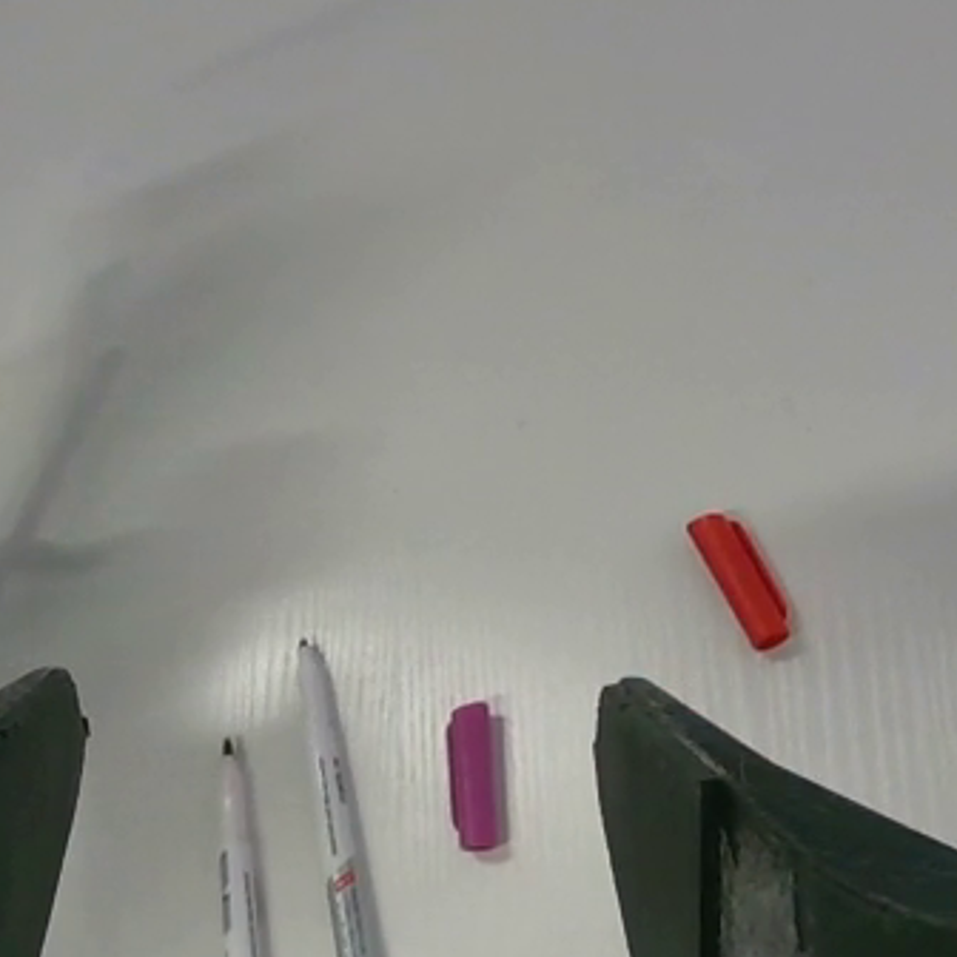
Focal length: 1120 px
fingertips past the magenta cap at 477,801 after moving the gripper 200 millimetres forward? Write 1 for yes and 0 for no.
1

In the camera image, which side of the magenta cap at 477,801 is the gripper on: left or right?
Left

